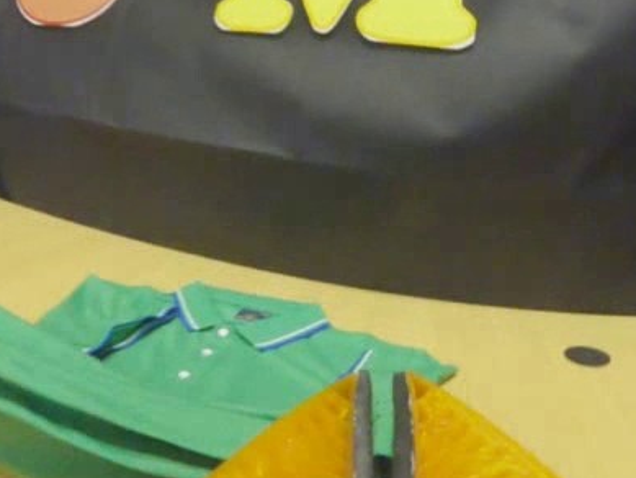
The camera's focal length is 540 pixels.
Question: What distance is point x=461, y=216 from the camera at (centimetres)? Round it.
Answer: roughly 60 centimetres

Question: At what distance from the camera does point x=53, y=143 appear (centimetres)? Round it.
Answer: roughly 73 centimetres

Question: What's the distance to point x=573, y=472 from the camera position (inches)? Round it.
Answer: roughly 12 inches

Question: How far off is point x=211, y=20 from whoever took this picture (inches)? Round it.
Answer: roughly 25 inches

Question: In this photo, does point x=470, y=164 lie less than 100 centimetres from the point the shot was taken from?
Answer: yes

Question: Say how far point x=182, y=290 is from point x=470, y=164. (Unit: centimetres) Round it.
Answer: roughly 36 centimetres

